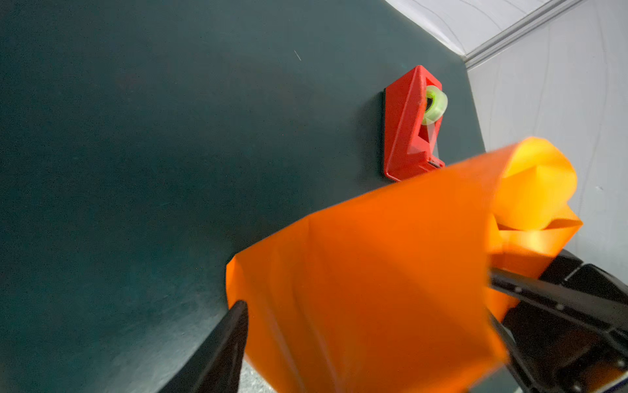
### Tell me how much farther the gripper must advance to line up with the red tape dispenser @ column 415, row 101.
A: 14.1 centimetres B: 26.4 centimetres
B

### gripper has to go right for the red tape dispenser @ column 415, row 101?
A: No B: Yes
B

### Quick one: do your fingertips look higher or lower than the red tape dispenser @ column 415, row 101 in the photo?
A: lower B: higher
A

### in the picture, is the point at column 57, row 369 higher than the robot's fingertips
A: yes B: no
B

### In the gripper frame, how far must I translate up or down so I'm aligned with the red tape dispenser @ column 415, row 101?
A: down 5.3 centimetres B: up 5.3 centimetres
B

